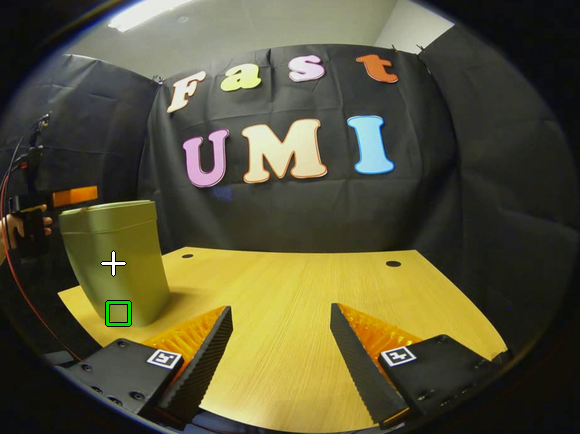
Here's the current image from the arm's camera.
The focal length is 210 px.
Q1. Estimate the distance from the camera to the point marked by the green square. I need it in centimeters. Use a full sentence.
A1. The z-distance from the camera to the point marked by the green square is 25 centimeters.

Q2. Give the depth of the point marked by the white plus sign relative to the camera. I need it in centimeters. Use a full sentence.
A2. The point marked by the white plus sign sits 25 centimeters from the camera.

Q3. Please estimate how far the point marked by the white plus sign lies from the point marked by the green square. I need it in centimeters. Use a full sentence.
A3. The point marked by the green square lies at a distance from the point marked by the white plus sign of about 13 centimeters.

